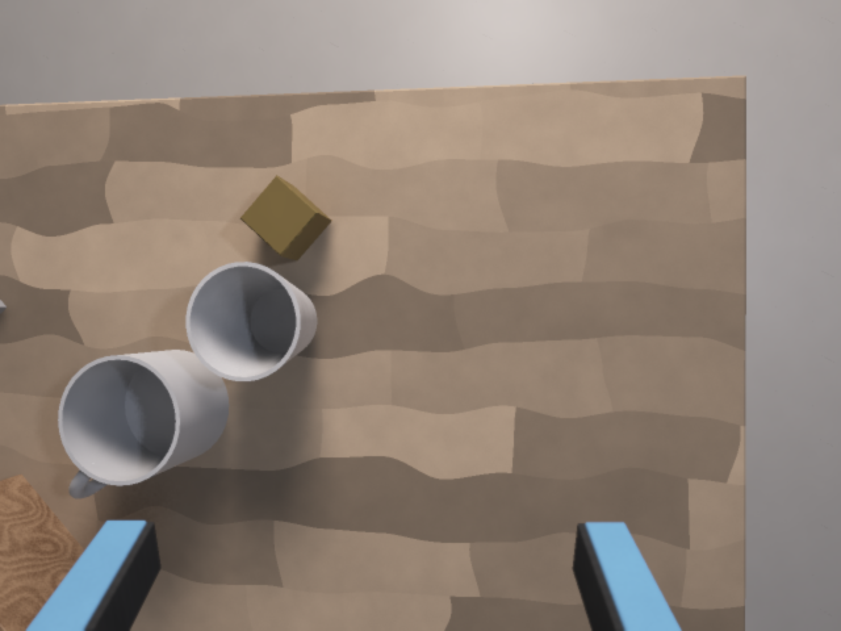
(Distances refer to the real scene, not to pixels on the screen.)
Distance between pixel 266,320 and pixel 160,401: 0.11 meters
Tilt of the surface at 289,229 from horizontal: 1 degree
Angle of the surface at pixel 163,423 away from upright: 90 degrees
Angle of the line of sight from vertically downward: 7 degrees
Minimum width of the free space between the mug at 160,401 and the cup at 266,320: 0.03 meters
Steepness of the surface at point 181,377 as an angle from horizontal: 90 degrees
